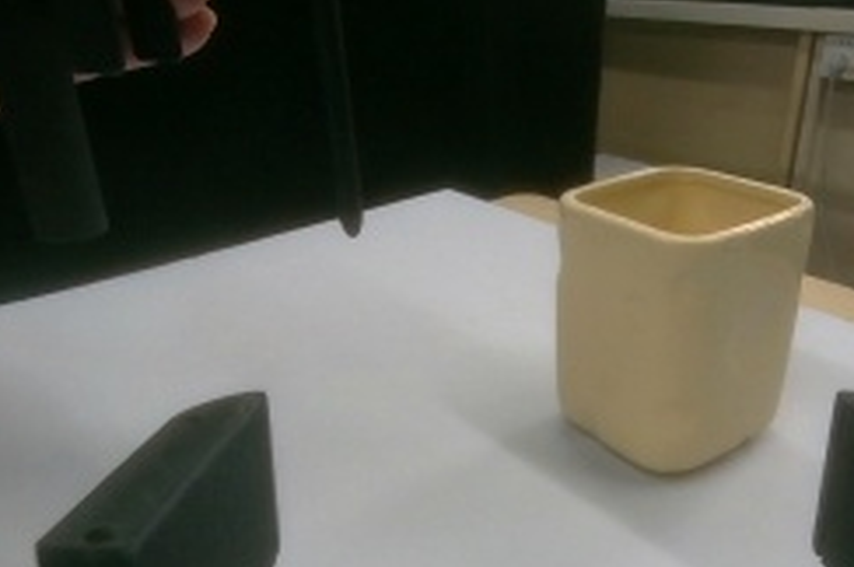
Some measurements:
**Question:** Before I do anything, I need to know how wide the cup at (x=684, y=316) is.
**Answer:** Approximately 0.100 m.

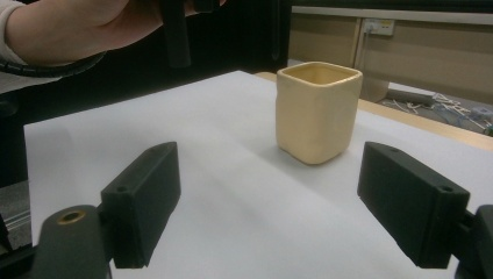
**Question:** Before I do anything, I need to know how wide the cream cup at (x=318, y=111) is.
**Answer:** Approximately 0.098 m.

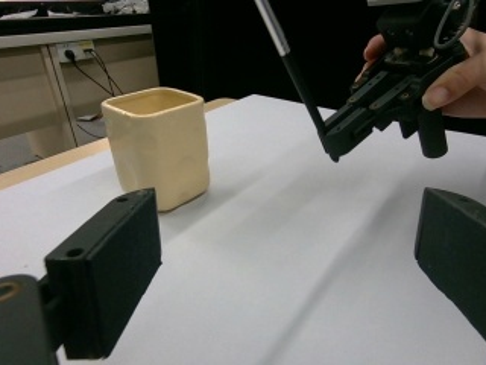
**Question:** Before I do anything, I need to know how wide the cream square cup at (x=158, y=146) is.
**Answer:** Approximately 0.097 m.

